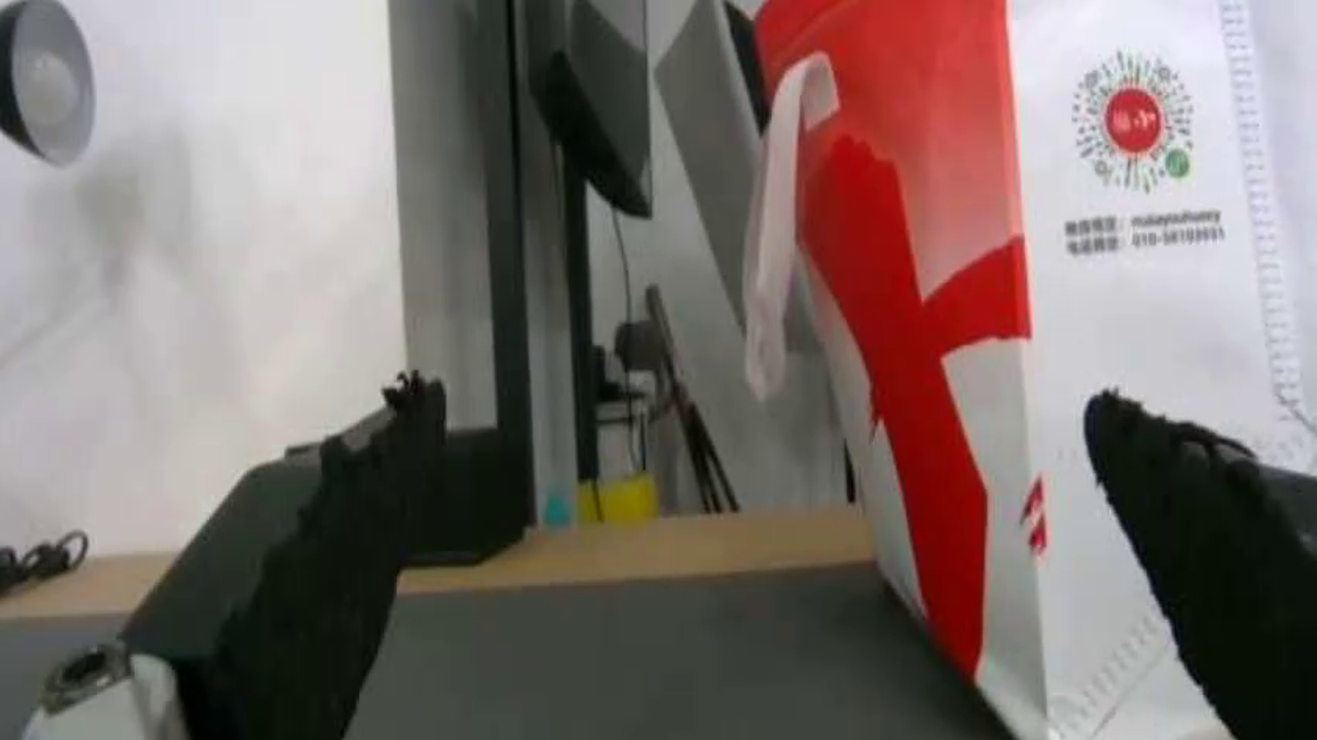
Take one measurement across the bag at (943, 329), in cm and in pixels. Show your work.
True size ~ 22.8 cm
Edges: (745, 360), (1282, 278)
Apparent size = sqrt((1282 - 745)**2 + (360 - 278)**2) = 543 px
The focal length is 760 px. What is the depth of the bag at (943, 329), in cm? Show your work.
Distance = focal length * true size / apparent size = 760 * 22.8 / 543 = 31.9 cm
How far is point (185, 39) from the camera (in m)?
0.891
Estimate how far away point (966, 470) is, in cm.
30.9
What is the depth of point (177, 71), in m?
0.891
